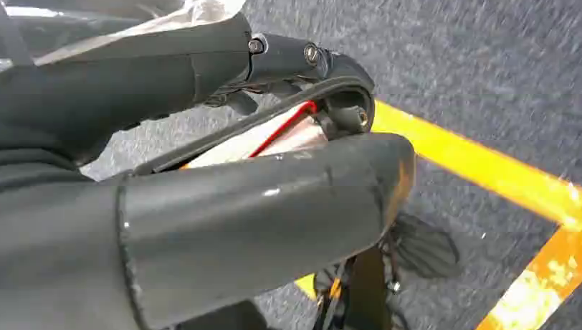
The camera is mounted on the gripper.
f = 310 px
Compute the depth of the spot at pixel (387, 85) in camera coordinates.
Around 55.6 centimeters.
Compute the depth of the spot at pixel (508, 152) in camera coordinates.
Around 45.1 centimeters.
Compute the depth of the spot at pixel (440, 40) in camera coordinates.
Around 49.6 centimeters.
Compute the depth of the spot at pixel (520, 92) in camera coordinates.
Around 43.7 centimeters.
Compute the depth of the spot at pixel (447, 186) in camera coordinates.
Around 50.6 centimeters.
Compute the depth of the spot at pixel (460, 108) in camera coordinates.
Around 48.6 centimeters.
